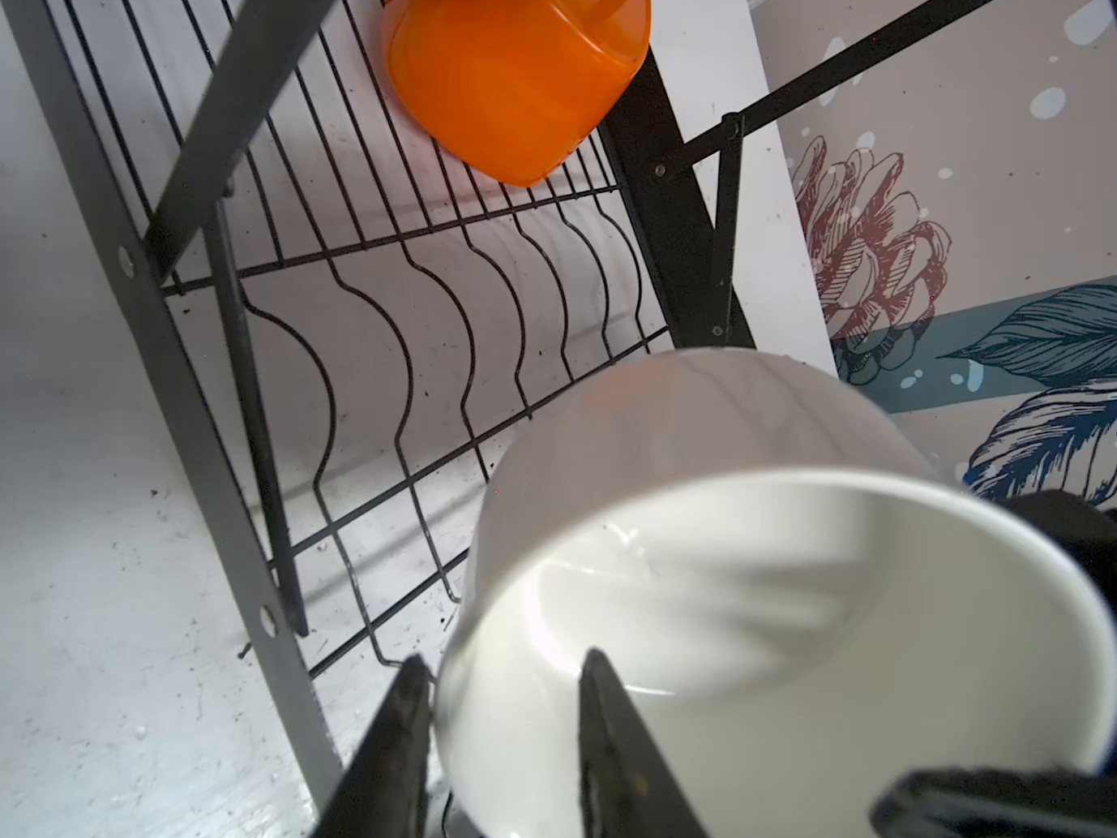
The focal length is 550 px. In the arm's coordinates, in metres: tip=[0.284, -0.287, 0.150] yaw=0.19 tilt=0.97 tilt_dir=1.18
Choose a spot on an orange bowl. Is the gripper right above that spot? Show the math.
Orange bowl: pixel (519, 7)
Spot straight below the gripper: (258, 609)
Gap right in the picture ≈ 0.045 m
Gap up in the picture ≈ 0.206 m
Picture right, in the arm's axes = (cos(yaw), sin(yaw)) = (cos(0.19), sin(0.19)) = (0.982, 0.189)
Picture up, in the arm's axes = (-sin(yaw), cos(yaw)) = (-0.189, 0.982)
Move = gap right * picture right + gap up * picture up = 0.045 * (0.982, 0.189) + 0.206 * (-0.189, 0.982) = (0.005, 0.211) m
Target = tip + move = (0.284, -0.287) + (0.005, 0.211) = (0.289, -0.076) m
Length of the move = sqrt(0.005^2 + 0.211^2) = 0.211 m
Lined up (within 0.02 m)? 0.211 >= 0.02, so no
